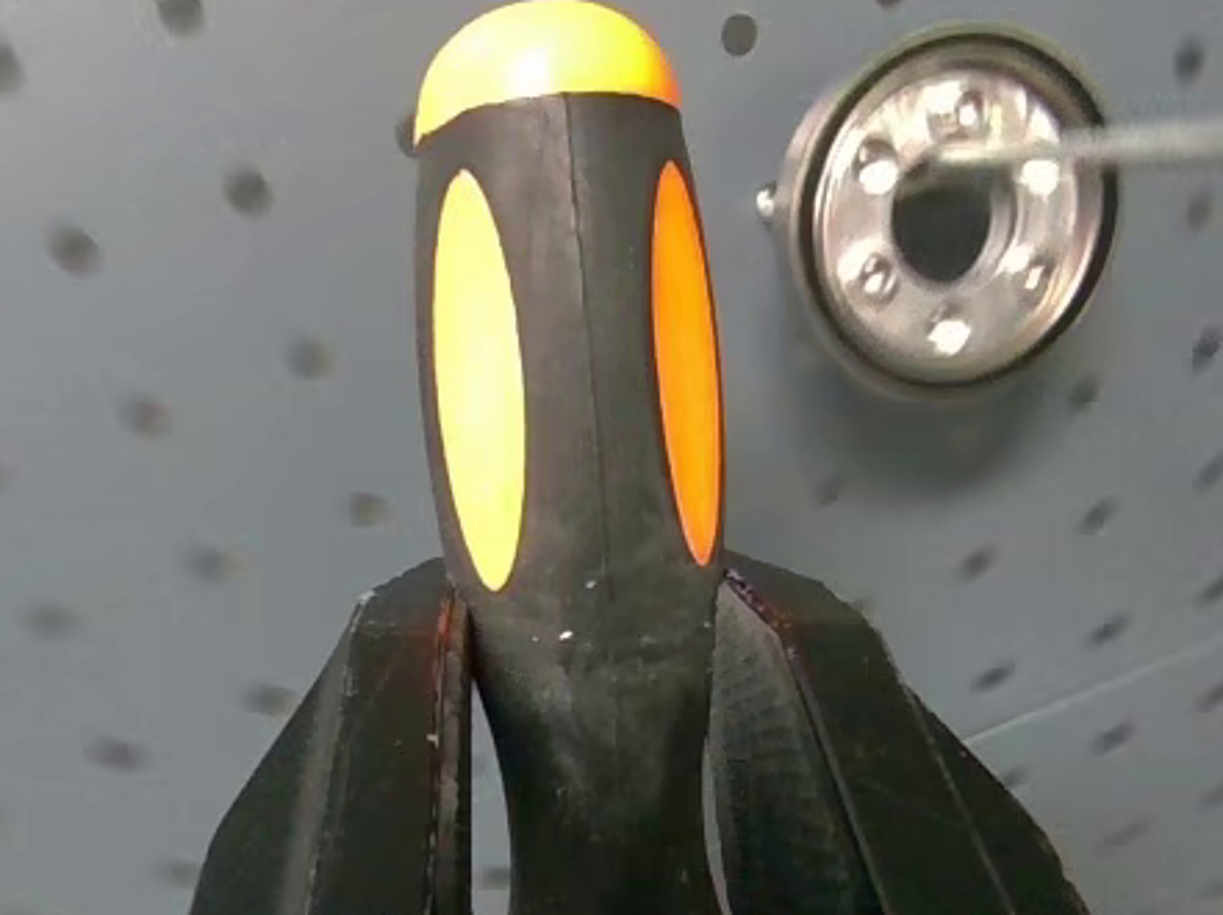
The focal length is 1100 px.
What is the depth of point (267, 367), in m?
0.169
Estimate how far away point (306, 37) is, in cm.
15.4
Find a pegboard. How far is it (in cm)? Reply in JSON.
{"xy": [12, 475], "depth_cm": 16.8}
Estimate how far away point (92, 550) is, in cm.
17.4
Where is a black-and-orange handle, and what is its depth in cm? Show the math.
Location: (572, 395)
Endpoints: (446, 542), (719, 519)
Size in pixels = sqrt((719 - 446)^2 + (542 - 519)^2) = 274 px
Real size ≈ 2.2 cm
Depth = focal length * real size / size in pixels = 1100 * 2.2 / 274 = 8.8 cm
